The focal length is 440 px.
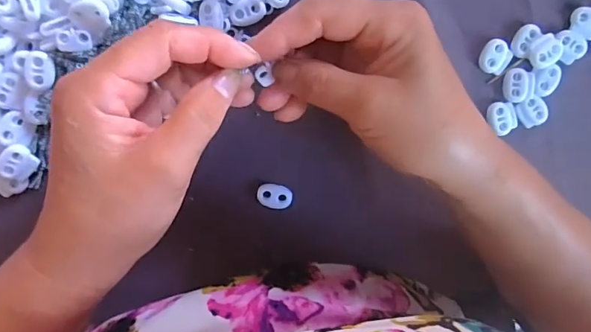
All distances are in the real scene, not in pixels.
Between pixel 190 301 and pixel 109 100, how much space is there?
5.10 inches

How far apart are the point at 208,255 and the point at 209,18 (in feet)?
0.506

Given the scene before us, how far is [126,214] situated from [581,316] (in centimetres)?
24.4

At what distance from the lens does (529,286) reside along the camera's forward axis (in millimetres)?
258

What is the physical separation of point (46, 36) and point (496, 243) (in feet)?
0.931

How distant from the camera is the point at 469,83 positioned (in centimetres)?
29.0

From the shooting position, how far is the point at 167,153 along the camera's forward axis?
0.634ft

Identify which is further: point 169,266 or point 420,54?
point 169,266

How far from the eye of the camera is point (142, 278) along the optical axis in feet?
0.973

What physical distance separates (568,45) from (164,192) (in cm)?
26.4

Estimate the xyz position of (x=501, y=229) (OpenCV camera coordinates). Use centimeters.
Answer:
(11.2, 3.4, 23.8)

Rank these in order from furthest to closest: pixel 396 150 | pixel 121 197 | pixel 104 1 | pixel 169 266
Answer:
pixel 169 266 → pixel 104 1 → pixel 396 150 → pixel 121 197

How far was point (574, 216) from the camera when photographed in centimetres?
24.4

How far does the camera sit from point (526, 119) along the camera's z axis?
11.33 inches

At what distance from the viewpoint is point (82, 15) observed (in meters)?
0.253

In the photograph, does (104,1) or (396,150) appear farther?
(104,1)

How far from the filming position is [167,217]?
0.207 metres

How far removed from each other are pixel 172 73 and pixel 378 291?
177mm

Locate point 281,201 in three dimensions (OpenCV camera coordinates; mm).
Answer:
(-9, 22, 292)

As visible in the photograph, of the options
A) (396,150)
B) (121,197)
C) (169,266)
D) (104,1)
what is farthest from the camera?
(169,266)

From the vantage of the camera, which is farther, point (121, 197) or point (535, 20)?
point (535, 20)

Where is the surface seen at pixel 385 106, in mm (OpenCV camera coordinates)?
(42, -28, 203)

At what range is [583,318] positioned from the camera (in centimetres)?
24.4
